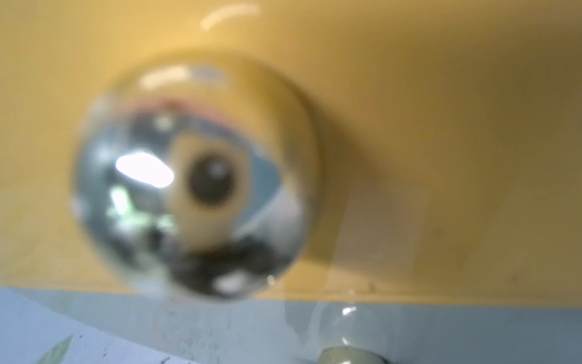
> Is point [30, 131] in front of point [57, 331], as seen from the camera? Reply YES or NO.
YES
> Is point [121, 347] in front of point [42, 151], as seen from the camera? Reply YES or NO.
NO
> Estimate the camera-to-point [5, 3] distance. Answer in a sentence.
From the lens, point [5, 3] is about 0.05m away.
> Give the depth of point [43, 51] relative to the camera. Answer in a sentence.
The camera sees point [43, 51] at a depth of 0.05m.
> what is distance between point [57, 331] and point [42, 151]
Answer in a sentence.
The 3D distance between point [57, 331] and point [42, 151] comes to 0.22m.
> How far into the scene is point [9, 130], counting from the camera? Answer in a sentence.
Relative to the camera, point [9, 130] sits at a depth of 0.06m.
